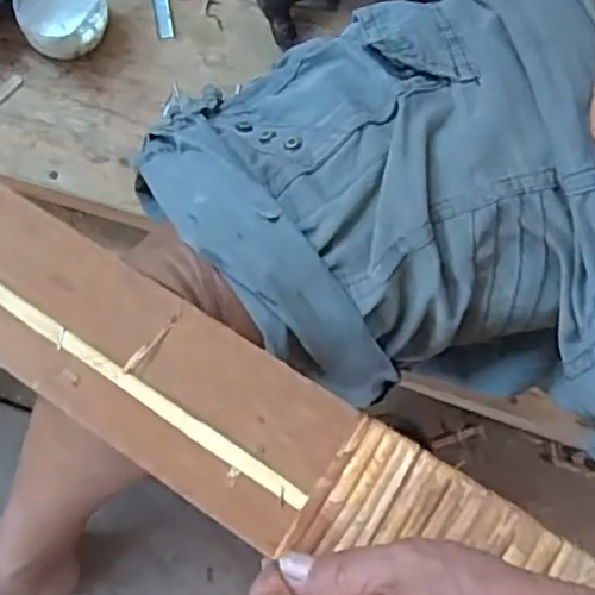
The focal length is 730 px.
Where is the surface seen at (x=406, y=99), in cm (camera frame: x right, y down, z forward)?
(5.5, -10.1, 36.4)

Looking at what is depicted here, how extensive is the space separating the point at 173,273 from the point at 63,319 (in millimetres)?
60

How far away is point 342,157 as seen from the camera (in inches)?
14.74

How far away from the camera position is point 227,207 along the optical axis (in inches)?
14.42

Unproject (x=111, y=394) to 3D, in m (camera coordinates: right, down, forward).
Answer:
(-0.092, 0.045, 0.365)

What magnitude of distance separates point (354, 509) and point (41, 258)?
192 mm

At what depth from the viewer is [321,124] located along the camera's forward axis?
1.256ft

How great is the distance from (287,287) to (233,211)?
4.7 centimetres

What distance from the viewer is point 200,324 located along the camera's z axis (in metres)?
0.369

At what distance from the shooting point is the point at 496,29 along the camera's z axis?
37.4 centimetres

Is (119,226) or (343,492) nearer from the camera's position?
(343,492)

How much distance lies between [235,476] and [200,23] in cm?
29.9

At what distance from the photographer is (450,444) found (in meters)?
0.807

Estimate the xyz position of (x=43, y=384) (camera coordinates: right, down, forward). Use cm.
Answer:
(-12.8, 4.2, 36.6)

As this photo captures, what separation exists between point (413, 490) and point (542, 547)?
0.057 metres

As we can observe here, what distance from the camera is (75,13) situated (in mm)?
451

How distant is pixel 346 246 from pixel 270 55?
0.580 ft

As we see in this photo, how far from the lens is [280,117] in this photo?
40.2 centimetres

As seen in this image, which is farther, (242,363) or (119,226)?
(119,226)

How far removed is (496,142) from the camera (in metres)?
0.367
